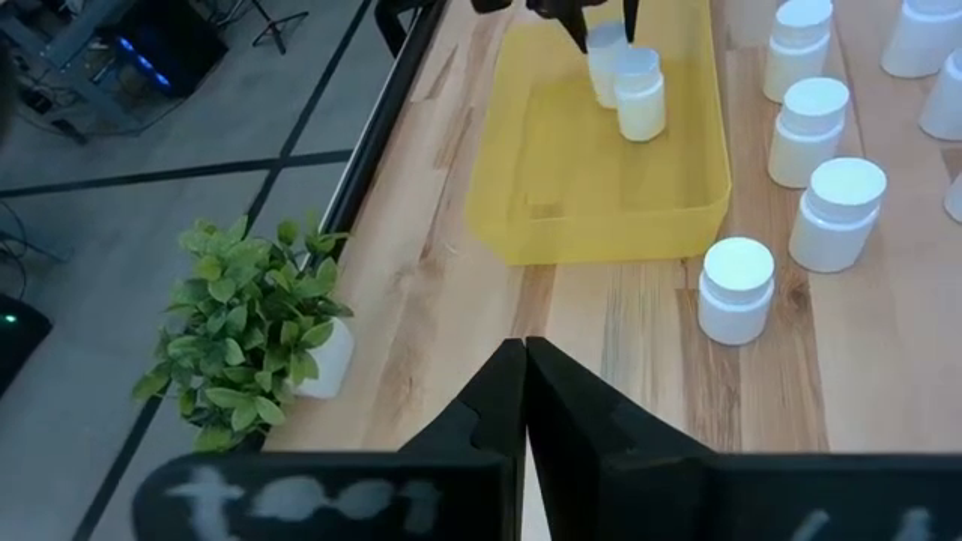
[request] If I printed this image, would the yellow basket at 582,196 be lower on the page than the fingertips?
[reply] no
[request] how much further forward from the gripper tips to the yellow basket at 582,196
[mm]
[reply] roughly 328 mm
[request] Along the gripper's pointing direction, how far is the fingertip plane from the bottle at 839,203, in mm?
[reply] roughly 172 mm
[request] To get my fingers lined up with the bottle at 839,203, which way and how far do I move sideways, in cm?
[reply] right: 18.8 cm
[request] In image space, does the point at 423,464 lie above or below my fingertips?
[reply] below
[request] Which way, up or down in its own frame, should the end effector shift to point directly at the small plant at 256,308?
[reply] down
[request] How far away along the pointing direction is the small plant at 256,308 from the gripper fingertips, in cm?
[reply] roughly 19.5 cm
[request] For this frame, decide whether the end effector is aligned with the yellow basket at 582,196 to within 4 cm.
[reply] no
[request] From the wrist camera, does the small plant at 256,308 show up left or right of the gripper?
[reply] left
